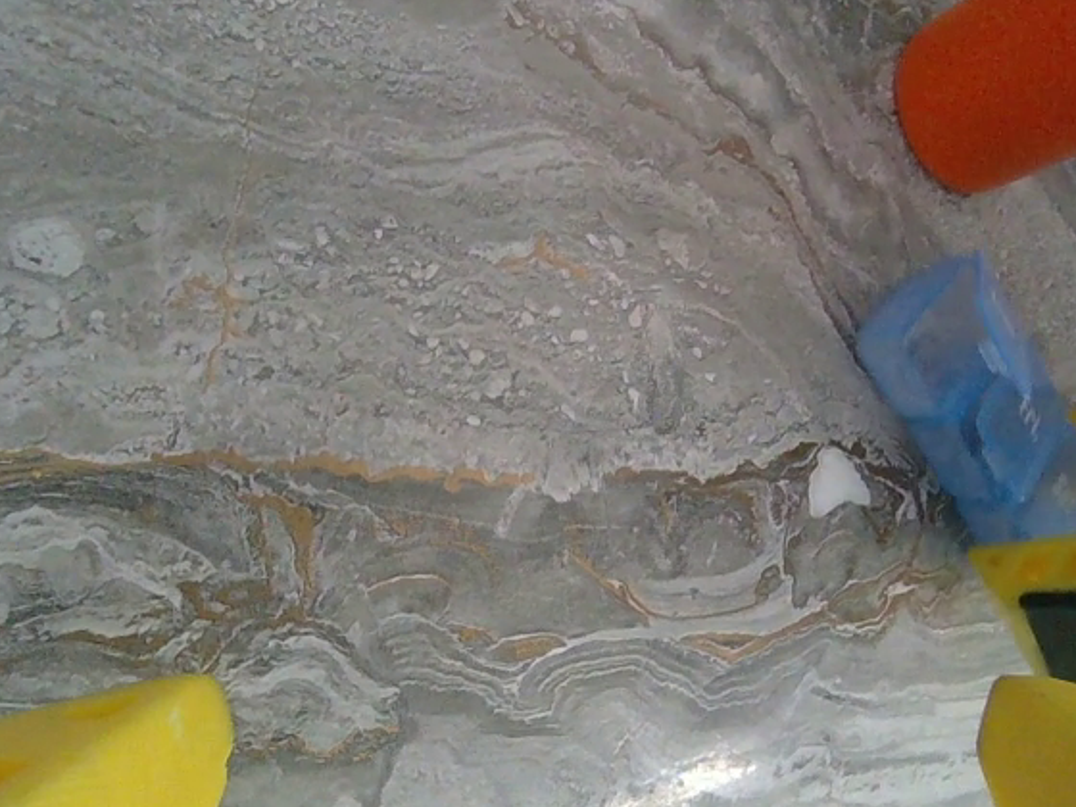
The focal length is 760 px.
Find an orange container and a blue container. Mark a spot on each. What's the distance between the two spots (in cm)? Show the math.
Orange container: at (1051, 64), depth ≈ 18.6 cm
Blue container: at (944, 352), depth ≈ 19.3 cm
Gap across the image ≈ 7.5 cm
Depth gap = 19.3 - 18.6 = 0.7 cm
Total distance = √(gap across the image² + depth gap²) = √(7.5² + 0.7²) = 7.5 cm
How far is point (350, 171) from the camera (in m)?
0.15
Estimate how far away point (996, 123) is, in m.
0.21
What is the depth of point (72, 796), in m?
0.07
